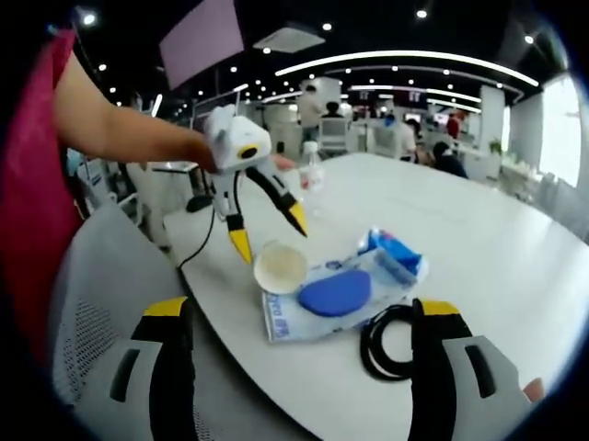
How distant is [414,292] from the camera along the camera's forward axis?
0.251 m

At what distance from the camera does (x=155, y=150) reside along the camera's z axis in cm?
23.5

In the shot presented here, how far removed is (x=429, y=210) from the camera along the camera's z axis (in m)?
0.479

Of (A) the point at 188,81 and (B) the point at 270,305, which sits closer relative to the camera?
(B) the point at 270,305

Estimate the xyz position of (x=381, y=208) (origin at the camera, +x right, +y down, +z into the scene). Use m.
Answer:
(0.231, -0.024, 0.509)

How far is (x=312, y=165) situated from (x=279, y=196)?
208mm

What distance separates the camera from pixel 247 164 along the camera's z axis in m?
0.254

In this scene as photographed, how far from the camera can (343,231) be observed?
42.1cm

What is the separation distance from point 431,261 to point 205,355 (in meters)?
0.403

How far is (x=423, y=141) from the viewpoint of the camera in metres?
2.403

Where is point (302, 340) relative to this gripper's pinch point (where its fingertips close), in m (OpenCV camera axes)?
(-0.006, 0.099, 0.080)

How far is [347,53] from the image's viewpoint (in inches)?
129.43

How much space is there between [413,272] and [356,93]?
12.277 ft

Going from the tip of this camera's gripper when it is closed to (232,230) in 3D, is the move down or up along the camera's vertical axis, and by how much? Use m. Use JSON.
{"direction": "up", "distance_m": 0.038}

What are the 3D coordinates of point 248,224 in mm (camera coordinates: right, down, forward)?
(-123, 19, 467)

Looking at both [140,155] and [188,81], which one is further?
[188,81]

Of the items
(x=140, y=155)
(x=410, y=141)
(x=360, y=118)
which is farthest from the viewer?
(x=360, y=118)

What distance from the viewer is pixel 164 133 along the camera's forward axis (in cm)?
23.3

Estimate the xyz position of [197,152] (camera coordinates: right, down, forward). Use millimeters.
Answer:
(-160, -103, 268)

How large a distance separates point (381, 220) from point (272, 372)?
1.327ft

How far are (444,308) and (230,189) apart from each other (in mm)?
256

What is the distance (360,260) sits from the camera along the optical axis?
307mm

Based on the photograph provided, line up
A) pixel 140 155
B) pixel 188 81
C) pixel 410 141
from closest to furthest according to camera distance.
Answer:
pixel 140 155
pixel 188 81
pixel 410 141

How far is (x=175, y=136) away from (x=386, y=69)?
586.4 centimetres

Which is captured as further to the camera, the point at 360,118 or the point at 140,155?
the point at 360,118

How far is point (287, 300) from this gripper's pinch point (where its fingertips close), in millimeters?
144

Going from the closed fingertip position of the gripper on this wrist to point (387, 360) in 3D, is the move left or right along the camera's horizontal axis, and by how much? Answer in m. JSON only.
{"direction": "right", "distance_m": 0.092}
